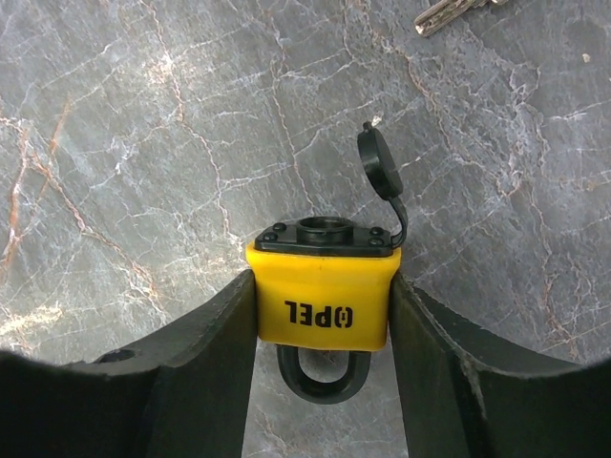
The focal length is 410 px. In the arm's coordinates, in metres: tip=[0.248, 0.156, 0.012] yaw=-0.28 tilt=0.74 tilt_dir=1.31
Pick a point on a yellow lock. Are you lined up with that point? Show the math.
Yellow lock: at (323, 293)
Where the gripper would land, going straight down: (323, 276)
Offset right in the picture ≈ 0.001 m
Offset up in the picture ≈ 0.000 m
Picture right, in the arm's axes = (cos(yaw), sin(yaw)) = (cos(-0.28), sin(-0.28)) = (0.961, -0.276)
Picture up, in the arm's axes = (-sin(yaw), cos(yaw)) = (0.276, 0.961)
Move = offset right * picture right + offset up * picture up = 0.001 * (0.961, -0.276) + 0.000 * (0.276, 0.961) = (0.001, 0.000) m
Target = tip + move = (0.248, 0.156) + (0.001, 0.000) = (0.249, 0.156) m
Distance to move = sqrt(0.001^2 + 0.000^2) = 0.001 m
Lined up (within 0.02 m)? 0.001 < 0.02, so yes
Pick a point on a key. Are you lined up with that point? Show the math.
Key: at (427, 26)
Where the gripper would land, going straight down: (323, 276)
Offset right in the picture ≈ 0.035 m
Offset up in the picture ≈ 0.087 m
Picture right, in the arm's axes = (cos(yaw), sin(yaw)) = (cos(-0.28), sin(-0.28)) = (0.961, -0.276)
Picture up, in the arm's axes = (-sin(yaw), cos(yaw)) = (0.276, 0.961)
Move = offset right * picture right + offset up * picture up = 0.035 * (0.961, -0.276) + 0.087 * (0.276, 0.961) = (0.058, 0.074) m
Target = tip + move = (0.248, 0.156) + (0.058, 0.074) = (0.306, 0.230) m
Distance to move = sqrt(0.058^2 + 0.074^2) = 0.094 m
Lined up (within 0.02 m)? 0.094 >= 0.02, so no
